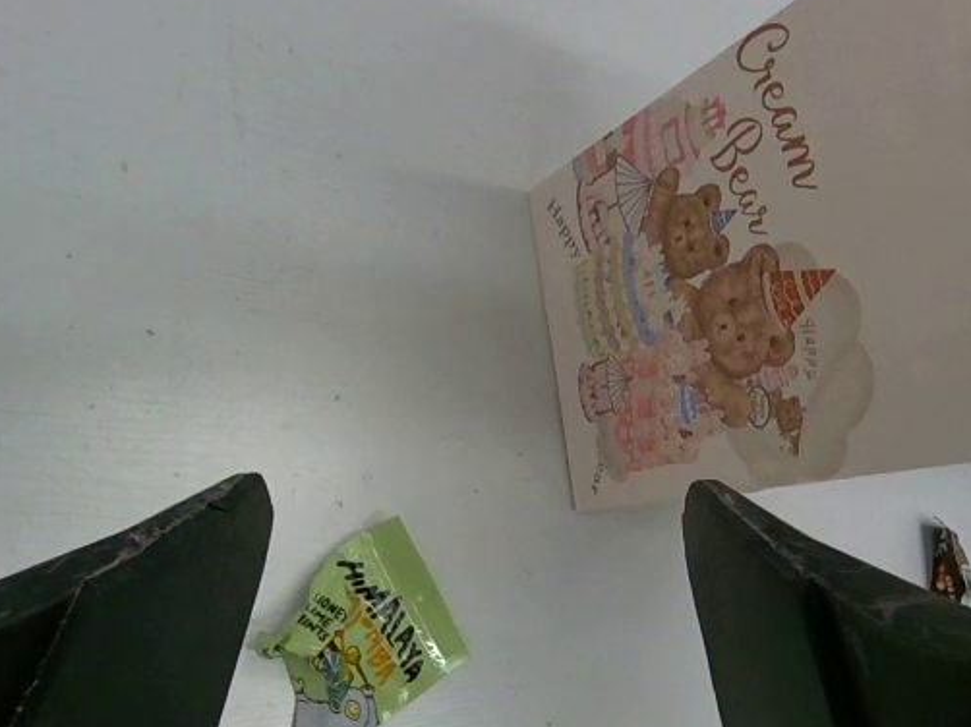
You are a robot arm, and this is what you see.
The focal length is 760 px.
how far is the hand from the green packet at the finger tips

25.7 centimetres

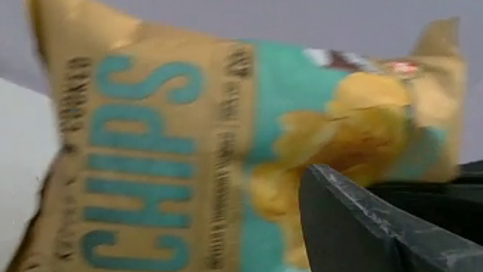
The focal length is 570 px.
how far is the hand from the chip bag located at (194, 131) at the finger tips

12.5 centimetres

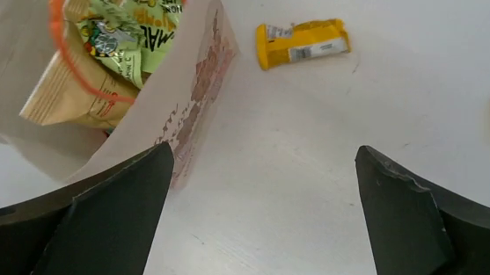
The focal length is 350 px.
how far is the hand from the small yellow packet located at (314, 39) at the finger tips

34.4 centimetres

